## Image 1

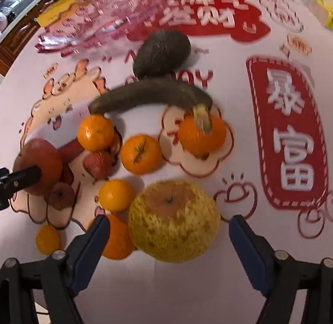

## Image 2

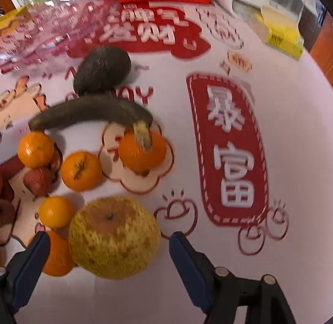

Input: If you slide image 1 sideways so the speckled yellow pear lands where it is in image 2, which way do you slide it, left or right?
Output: left
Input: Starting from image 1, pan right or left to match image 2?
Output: right
